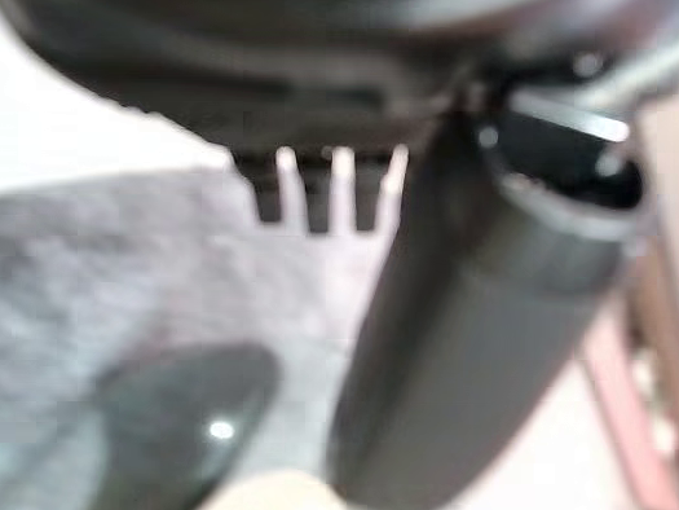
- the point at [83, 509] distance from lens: 231 millimeters
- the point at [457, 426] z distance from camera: 70 millimeters
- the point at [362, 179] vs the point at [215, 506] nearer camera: the point at [362, 179]
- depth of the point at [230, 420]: 291 millimeters
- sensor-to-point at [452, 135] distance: 57 millimeters
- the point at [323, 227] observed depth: 162 millimeters
